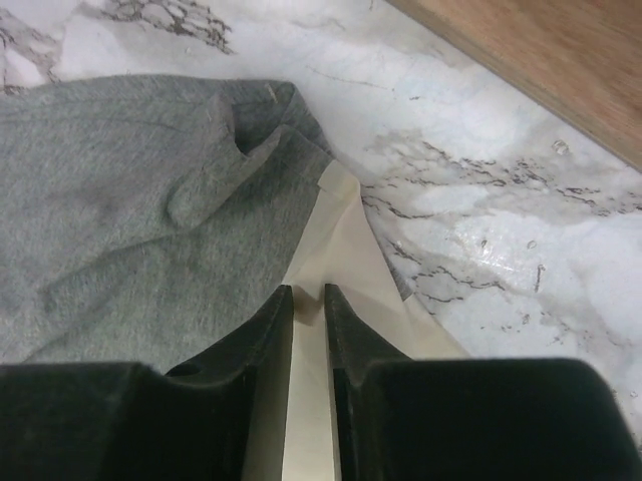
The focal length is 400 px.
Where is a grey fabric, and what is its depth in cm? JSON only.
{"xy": [158, 194], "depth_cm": 14.0}
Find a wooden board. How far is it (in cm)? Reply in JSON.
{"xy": [569, 52], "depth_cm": 13.8}
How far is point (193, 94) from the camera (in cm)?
17.0
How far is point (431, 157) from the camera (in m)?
0.160
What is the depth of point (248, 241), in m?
0.174
